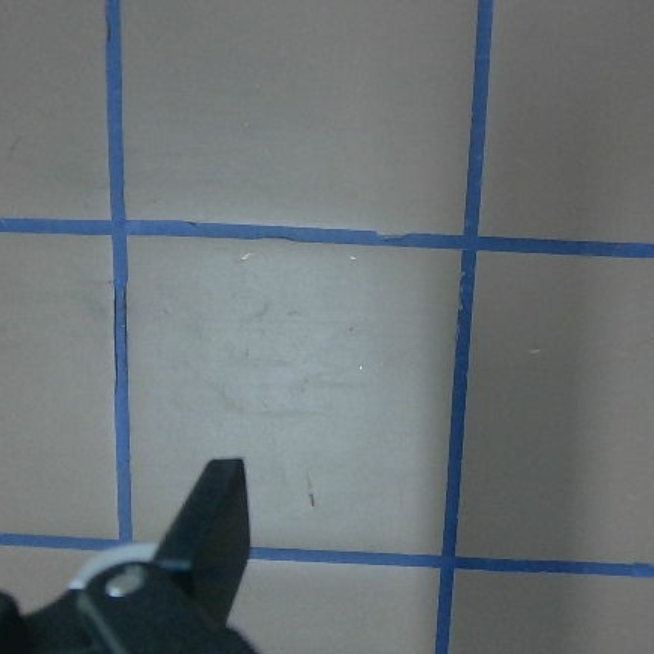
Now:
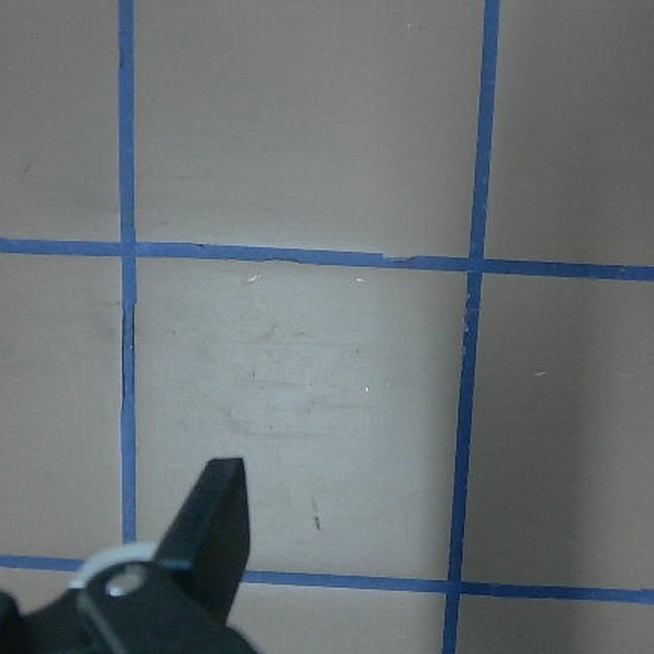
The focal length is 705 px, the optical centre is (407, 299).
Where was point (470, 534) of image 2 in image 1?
[465, 510]
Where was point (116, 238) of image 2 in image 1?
[106, 216]
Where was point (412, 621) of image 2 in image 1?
[406, 595]
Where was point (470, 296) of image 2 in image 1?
[465, 273]
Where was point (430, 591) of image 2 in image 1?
[424, 566]
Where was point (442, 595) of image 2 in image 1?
[436, 570]
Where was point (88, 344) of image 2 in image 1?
[80, 323]
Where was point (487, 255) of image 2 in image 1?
[481, 232]
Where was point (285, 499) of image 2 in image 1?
[280, 477]
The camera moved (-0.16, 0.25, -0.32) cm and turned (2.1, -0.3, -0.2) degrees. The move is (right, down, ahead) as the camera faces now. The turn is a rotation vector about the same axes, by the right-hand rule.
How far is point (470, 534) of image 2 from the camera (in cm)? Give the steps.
Match in image 1: (465, 510)
Lens distortion: small
Corrected for the turn = (465, 510) rotated by (-2.1, 0.3, 0.2) degrees = (469, 539)
Parallax in y = 539 - 534 = 5 px, too small to triangulate
Depth: about 51.3 cm
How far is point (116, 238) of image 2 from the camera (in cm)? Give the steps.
Match in image 1: (106, 216)
Lens distortion: small
Corrected for the turn = (106, 216) rotated by (-2.1, 0.3, 0.2) degrees = (112, 241)
Parallax in x = 112 - 116 = -4 px, too small to triangulate
Depth: about 48.7 cm
